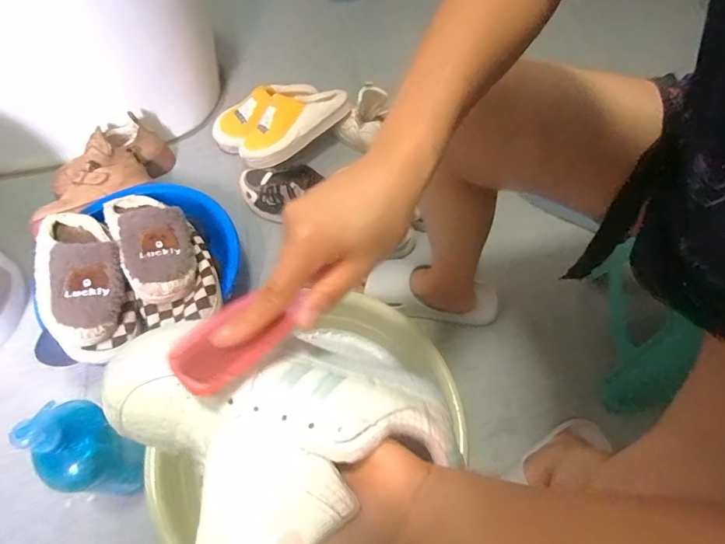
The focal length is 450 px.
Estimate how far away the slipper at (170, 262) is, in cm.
72.4
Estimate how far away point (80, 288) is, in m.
0.667
